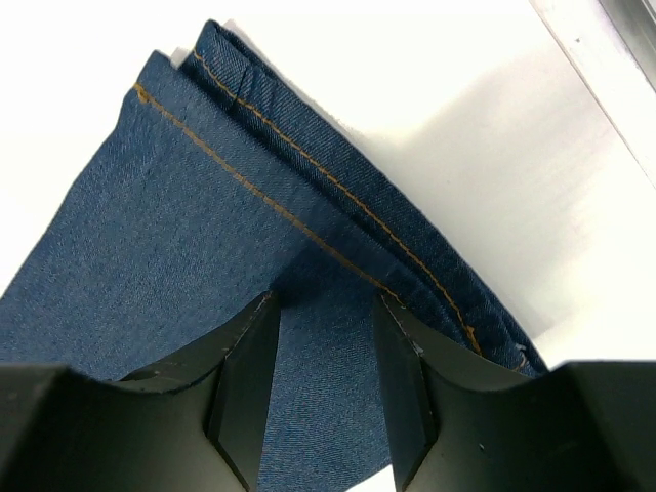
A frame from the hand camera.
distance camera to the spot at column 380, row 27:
11.9 cm
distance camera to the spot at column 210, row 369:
7.7 cm
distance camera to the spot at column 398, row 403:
9.0 cm
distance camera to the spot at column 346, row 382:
15.9 cm
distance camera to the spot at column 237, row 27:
12.5 cm
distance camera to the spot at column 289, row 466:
17.8 cm
